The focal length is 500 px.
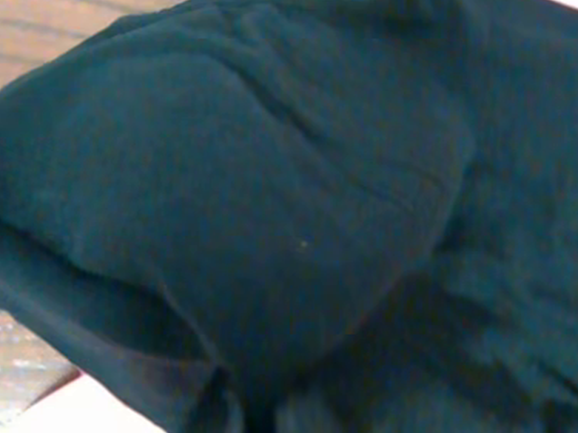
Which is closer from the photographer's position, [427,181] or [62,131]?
[62,131]

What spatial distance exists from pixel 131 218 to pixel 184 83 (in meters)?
0.06

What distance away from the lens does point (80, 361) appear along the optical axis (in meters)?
0.18

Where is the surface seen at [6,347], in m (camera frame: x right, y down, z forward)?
(-0.110, 0.051, 0.188)

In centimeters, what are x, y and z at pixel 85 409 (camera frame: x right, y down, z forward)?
(-8.0, 7.5, 19.1)

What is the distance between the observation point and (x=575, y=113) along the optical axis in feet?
0.83

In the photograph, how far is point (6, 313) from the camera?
18.9 cm

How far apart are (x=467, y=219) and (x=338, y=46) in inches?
3.90

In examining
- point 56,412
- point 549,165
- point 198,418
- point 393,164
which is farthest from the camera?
point 549,165

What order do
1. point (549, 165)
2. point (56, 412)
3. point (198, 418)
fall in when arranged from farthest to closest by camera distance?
point (549, 165) → point (56, 412) → point (198, 418)

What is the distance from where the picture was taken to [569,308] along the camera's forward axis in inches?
9.59

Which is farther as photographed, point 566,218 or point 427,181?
point 566,218

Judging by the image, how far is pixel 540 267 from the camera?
243 mm

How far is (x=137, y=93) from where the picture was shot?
20.0cm

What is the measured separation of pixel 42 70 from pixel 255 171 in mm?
100

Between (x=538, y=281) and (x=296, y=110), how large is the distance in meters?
0.14

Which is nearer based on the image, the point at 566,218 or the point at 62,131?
the point at 62,131

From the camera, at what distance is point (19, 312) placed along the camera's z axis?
0.604ft

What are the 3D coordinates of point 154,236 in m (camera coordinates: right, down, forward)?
(-0.052, 0.008, 0.191)

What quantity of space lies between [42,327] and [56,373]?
0.02 m

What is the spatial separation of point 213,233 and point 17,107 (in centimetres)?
9.5

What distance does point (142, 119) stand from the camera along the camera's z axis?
0.649ft

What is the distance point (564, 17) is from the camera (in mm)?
257
